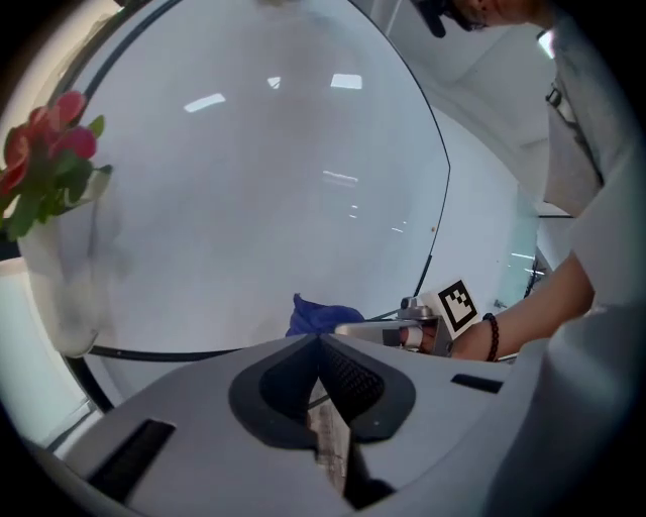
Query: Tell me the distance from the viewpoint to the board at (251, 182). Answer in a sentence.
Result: The camera sees the board at (251, 182) at a depth of 6.6 inches.
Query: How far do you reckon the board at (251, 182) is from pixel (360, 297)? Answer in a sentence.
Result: Taking depth into account, the board at (251, 182) and pixel (360, 297) are 14.7 inches apart.
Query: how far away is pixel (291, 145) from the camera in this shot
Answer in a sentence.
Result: In this image, the depth of pixel (291, 145) is roughly 7.1 inches.
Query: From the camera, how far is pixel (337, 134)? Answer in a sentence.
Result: From the viewpoint of this photo, pixel (337, 134) is 8.4 inches away.
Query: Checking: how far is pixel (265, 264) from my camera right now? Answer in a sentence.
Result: The depth at pixel (265, 264) is 8.5 inches.
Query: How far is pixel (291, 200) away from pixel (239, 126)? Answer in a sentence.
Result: The straight-line distance between pixel (291, 200) and pixel (239, 126) is 4.6 inches.
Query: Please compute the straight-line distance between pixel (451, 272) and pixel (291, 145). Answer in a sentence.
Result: Pixel (291, 145) lies at a distance from pixel (451, 272) of about 40.4 inches.
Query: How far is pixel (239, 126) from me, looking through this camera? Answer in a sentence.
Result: Pixel (239, 126) sits 5.3 inches from the camera.
